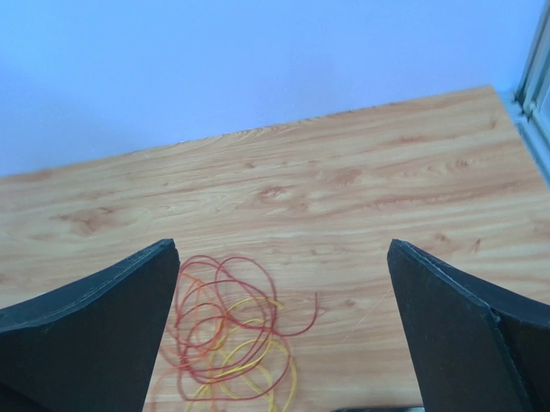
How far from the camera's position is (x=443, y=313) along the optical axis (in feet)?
0.321

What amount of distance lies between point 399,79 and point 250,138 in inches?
10.29

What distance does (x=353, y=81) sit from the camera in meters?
0.577

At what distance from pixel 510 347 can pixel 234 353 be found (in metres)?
0.405

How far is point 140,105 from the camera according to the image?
62.1 cm

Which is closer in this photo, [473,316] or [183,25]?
[473,316]

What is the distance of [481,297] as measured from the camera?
83mm

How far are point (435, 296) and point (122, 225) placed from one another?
577 mm

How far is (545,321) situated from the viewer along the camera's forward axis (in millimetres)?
62

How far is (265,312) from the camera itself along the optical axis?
454 mm

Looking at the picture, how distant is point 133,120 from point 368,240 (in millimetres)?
448

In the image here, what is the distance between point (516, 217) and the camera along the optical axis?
0.439 meters

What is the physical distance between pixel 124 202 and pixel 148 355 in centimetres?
55.9

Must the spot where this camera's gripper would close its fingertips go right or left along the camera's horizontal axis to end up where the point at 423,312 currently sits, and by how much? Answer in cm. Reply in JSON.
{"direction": "right", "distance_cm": 4.2}

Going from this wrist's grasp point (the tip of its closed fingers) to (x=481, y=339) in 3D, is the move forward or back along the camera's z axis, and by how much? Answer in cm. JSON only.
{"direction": "back", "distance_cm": 7.1}

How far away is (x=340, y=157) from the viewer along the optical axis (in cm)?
56.6

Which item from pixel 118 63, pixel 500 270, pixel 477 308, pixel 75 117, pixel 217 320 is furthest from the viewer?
pixel 75 117

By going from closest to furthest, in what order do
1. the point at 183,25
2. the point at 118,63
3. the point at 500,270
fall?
the point at 500,270 → the point at 183,25 → the point at 118,63

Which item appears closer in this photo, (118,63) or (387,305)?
(387,305)

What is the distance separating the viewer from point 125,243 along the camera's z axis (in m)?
0.577

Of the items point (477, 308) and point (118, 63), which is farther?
point (118, 63)

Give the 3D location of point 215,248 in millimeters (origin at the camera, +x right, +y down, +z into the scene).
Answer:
(-84, 60, 528)

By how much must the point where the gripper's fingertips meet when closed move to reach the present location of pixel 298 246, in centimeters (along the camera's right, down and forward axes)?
(2.8, 3.8, 34.5)

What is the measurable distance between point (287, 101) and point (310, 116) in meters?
0.051

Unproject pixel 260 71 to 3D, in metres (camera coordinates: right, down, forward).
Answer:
(-0.022, -0.206, 0.566)

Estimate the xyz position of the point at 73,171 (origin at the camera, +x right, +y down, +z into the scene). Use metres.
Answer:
(-0.388, -0.066, 0.717)

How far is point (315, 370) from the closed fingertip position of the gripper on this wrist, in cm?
30.1
